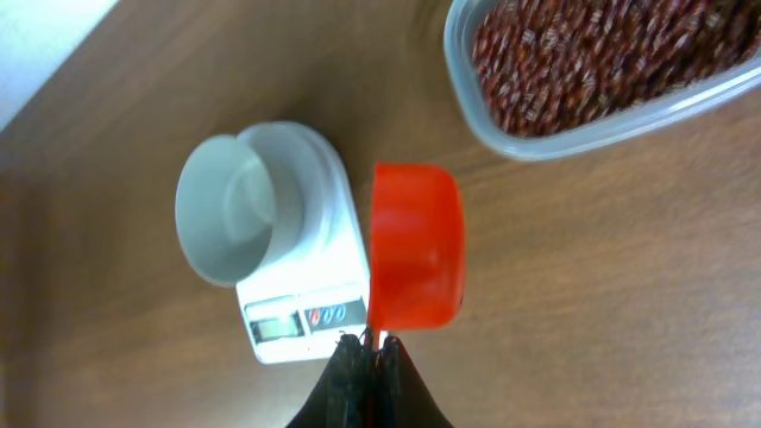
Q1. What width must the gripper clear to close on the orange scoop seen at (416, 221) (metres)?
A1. 0.024 metres

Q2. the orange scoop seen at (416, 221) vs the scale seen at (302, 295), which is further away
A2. the scale

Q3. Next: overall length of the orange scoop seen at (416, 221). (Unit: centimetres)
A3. 4.3 centimetres

